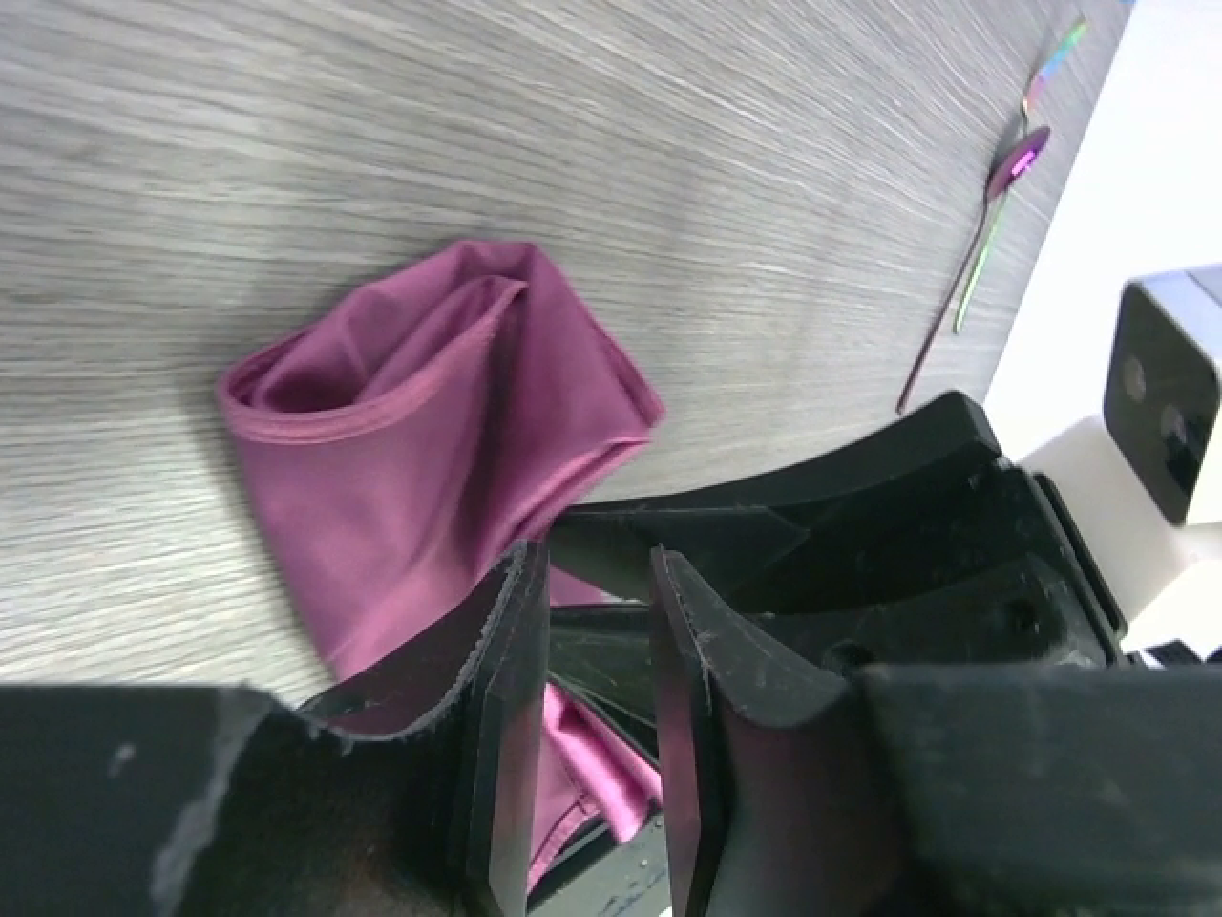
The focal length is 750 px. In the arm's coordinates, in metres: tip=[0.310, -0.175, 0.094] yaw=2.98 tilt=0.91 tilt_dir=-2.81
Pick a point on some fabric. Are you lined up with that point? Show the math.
Fabric: at (417, 430)
Where the gripper would land if lowered straight down: (411, 459)
Offset right in the image ≈ 0.003 m
Offset up in the image ≈ 0.007 m
Image right, in the arm's axes = (cos(yaw), sin(yaw)) = (cos(2.98), sin(2.98)) = (-0.987, 0.161)
Image up, in the arm's axes = (-sin(yaw), cos(yaw)) = (-0.161, -0.987)
Move = offset right × image right + offset up × image up = 0.003 × (-0.987, 0.161) + 0.007 × (-0.161, -0.987) = (-0.004, -0.006) m
Goal = tip + move = (0.310, -0.175) + (-0.004, -0.006) = (0.306, -0.181) m
Distance to move = √((-0.004)² + (-0.006)²) = 0.007 m
Lined up (within 0.02 m)? 0.007 < 0.02, so yes
